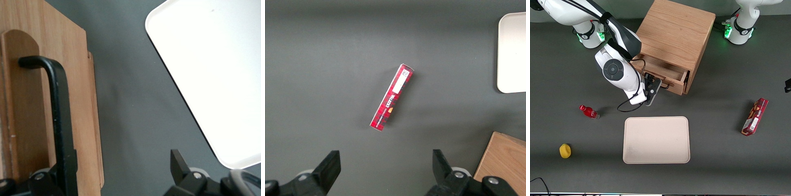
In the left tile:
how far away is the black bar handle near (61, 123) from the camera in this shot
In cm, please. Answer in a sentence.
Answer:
In this image, the depth of the black bar handle near (61, 123) is roughly 11.3 cm.
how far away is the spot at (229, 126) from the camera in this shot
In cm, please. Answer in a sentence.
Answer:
In this image, the depth of the spot at (229, 126) is roughly 33.0 cm.
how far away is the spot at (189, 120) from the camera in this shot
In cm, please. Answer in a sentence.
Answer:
In this image, the depth of the spot at (189, 120) is roughly 35.2 cm.
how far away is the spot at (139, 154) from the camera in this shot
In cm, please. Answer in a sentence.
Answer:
In this image, the depth of the spot at (139, 154) is roughly 38.5 cm.
